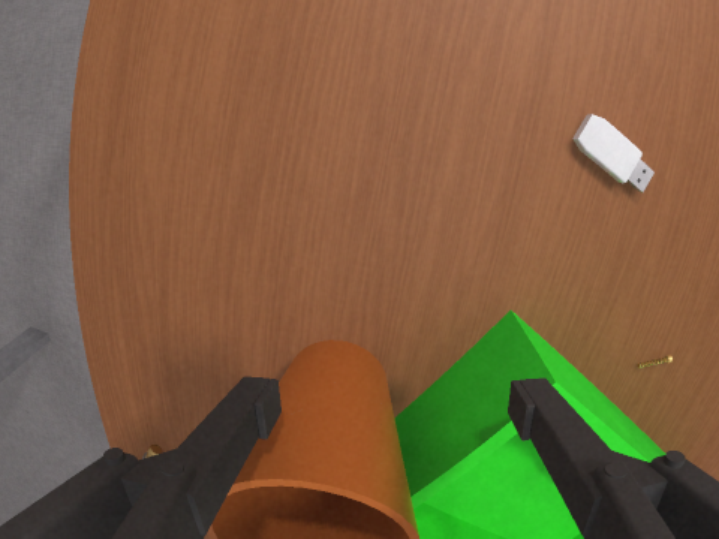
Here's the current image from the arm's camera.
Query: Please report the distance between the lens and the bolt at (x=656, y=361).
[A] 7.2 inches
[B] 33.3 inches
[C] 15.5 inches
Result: [A] 7.2 inches
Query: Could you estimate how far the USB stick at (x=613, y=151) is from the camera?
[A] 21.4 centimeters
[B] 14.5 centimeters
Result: [B] 14.5 centimeters
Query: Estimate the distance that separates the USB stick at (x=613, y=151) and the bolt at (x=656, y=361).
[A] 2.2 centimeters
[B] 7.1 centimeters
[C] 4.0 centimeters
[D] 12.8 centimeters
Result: [D] 12.8 centimeters
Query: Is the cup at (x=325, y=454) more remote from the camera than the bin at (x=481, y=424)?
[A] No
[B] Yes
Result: [A] No
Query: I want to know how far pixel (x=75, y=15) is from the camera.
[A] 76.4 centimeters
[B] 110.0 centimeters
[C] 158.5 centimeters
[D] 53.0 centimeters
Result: [A] 76.4 centimeters
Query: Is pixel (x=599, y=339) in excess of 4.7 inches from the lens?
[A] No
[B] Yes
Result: [B] Yes
